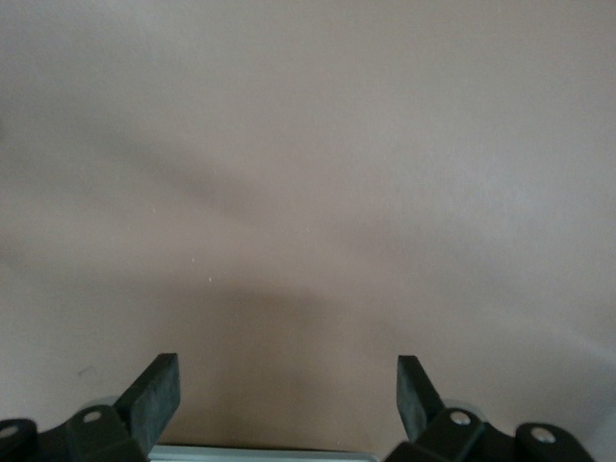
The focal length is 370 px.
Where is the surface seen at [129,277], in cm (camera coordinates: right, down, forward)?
(-18.0, 4.2, 36.8)

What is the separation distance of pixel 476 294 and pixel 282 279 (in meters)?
0.208

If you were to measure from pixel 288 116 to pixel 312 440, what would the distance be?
1.213ft

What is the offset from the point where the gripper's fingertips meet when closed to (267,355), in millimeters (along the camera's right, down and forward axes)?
(-37, 69, 240)

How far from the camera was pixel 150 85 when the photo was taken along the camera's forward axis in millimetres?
317

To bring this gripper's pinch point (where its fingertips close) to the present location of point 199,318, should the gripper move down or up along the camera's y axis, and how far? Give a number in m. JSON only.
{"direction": "down", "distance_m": 0.024}

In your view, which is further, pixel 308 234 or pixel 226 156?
pixel 308 234

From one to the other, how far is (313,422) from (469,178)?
0.322 metres

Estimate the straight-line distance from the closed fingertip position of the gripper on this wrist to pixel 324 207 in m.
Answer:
0.215

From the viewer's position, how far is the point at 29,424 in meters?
0.100

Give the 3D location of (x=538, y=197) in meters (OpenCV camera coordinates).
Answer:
(0.226, -0.037, 0.369)

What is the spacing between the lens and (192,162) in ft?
1.110

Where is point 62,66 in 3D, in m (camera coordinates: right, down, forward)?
(-0.208, -0.141, 0.309)

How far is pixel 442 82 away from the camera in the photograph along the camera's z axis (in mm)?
330

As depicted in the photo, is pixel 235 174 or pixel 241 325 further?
pixel 241 325

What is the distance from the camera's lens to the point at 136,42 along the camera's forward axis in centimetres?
30.7

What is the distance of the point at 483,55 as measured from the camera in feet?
1.067

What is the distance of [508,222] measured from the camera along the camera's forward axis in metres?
0.375

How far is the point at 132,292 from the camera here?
373mm

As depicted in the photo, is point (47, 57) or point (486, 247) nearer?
point (47, 57)

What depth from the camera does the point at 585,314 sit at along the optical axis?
0.413 m

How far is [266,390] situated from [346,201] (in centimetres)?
23.2

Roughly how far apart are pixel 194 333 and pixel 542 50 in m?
0.427

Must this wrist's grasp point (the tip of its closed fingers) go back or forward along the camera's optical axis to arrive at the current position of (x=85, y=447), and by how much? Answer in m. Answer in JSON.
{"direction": "back", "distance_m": 0.075}

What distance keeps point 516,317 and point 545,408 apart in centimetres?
14.1
